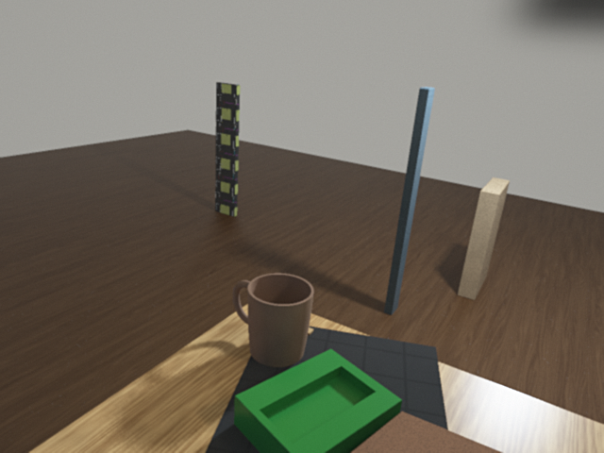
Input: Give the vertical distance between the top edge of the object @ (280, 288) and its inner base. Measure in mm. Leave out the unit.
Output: 88
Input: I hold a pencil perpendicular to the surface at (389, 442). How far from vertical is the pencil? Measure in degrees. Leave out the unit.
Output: 15
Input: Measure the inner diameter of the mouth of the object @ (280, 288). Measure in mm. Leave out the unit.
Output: 77
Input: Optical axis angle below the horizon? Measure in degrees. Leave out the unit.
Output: 21
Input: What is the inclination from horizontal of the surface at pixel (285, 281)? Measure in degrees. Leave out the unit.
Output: 89
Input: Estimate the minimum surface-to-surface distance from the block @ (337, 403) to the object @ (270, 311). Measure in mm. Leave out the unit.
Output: 36
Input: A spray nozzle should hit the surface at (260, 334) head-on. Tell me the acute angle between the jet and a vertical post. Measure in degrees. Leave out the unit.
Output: 86
